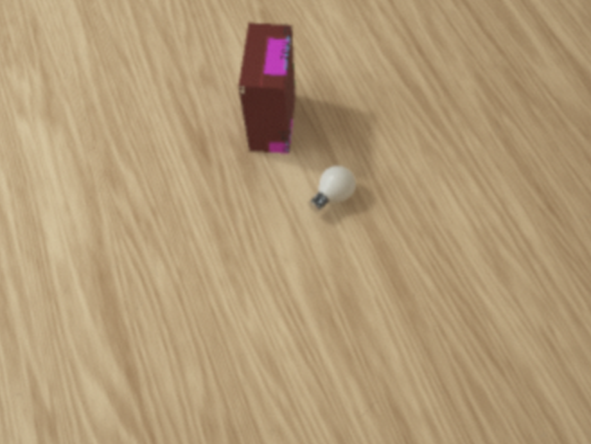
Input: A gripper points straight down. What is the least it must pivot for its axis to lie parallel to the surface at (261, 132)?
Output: Approximately 0°
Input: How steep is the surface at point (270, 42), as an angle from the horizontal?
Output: Approximately 0°
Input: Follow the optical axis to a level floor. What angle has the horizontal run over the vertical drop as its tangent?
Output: Approximately 29°
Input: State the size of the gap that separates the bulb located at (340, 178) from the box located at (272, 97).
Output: Approximately 1.8 inches
